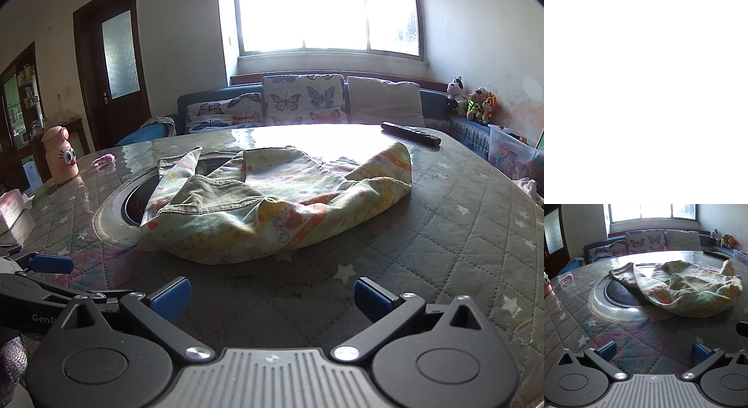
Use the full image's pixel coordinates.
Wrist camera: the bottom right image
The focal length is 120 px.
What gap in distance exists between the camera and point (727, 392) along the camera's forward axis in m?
0.03

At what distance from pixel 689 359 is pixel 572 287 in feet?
1.39

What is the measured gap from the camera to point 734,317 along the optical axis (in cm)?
18.6

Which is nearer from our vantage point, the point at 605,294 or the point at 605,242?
the point at 605,294

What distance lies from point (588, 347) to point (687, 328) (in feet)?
0.55

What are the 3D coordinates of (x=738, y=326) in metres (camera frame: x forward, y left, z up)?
(0.118, -0.122, -0.025)

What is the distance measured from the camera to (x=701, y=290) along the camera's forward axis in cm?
19.7

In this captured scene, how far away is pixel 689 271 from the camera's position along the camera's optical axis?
34.8 centimetres

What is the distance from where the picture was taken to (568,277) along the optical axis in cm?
42.8

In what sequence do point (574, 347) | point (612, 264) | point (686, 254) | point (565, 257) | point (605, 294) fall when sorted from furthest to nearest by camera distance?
1. point (565, 257)
2. point (686, 254)
3. point (612, 264)
4. point (605, 294)
5. point (574, 347)

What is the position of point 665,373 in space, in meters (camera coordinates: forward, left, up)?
(0.129, -0.024, -0.085)

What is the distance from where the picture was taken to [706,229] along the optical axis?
6.429 ft

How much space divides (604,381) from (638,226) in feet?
8.88

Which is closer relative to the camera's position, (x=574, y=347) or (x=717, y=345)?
(x=717, y=345)

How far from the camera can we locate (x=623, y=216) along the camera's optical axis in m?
2.00

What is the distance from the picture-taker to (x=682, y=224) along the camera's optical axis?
2145 mm

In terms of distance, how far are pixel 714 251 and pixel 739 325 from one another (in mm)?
2214

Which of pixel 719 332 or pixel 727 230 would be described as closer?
pixel 719 332

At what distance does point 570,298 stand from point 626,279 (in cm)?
18.6

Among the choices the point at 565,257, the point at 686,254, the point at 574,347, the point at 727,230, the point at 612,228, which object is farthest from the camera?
the point at 612,228

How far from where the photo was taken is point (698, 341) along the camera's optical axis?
0.522 ft

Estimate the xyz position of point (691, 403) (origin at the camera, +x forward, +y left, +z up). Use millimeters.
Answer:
(36, -20, -44)

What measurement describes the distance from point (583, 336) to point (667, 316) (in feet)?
0.52
